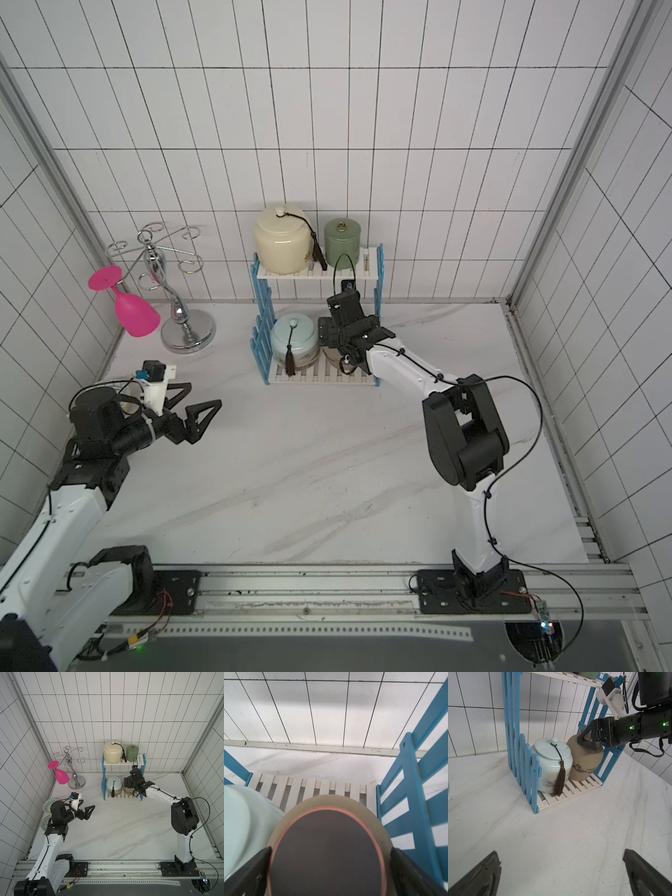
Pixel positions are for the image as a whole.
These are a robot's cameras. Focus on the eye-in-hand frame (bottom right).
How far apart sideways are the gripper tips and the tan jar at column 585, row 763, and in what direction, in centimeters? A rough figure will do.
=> Right by 8 cm
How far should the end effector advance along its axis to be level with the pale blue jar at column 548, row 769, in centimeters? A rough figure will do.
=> Around 22 cm
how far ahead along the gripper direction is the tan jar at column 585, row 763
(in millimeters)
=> Around 290 mm
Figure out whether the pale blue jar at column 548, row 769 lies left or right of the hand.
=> Left
